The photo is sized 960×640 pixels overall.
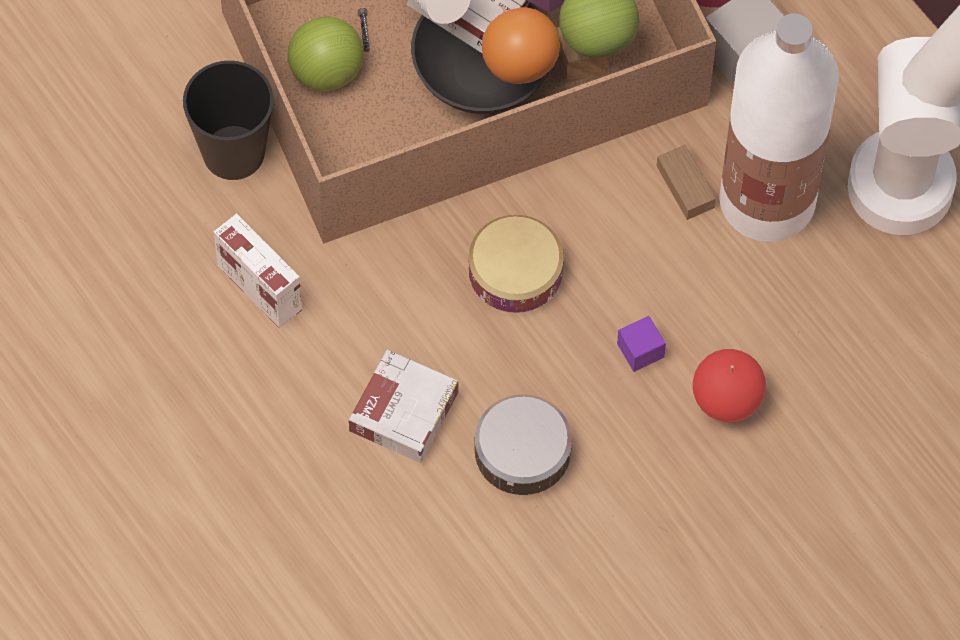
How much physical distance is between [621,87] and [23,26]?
57.0cm

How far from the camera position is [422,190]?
11.668 ft

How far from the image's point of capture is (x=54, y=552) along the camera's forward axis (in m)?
3.441

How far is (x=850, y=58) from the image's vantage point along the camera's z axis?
365.7 centimetres

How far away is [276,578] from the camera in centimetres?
343.2

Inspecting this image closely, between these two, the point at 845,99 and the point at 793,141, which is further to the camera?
the point at 845,99

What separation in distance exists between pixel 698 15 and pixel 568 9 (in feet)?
0.382

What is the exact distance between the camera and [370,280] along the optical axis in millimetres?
3556

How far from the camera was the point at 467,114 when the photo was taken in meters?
3.626

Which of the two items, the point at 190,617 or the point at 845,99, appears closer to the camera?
the point at 190,617

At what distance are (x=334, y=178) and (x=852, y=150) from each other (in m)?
0.493

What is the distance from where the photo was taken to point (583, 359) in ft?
11.561

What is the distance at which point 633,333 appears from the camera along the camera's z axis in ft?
11.485

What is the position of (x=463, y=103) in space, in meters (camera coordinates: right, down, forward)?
(-0.015, -0.198, 3.618)

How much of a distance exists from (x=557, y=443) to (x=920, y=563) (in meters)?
0.333

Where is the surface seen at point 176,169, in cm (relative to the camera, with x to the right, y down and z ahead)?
(-27.7, -13.7, 360.3)
